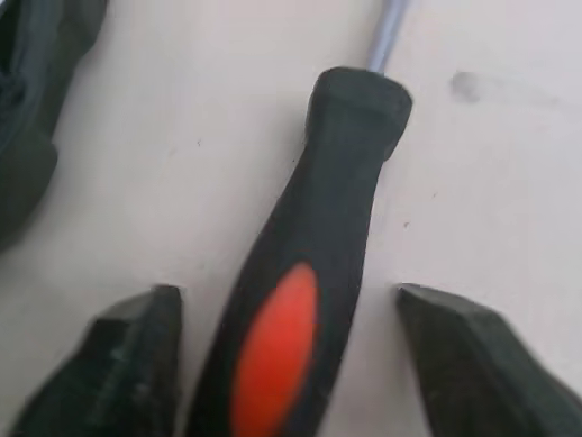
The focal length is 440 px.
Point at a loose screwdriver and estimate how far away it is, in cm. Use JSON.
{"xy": [292, 337], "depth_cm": 7.7}
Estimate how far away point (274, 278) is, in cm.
8.1
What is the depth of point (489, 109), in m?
0.113
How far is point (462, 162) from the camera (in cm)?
10.9
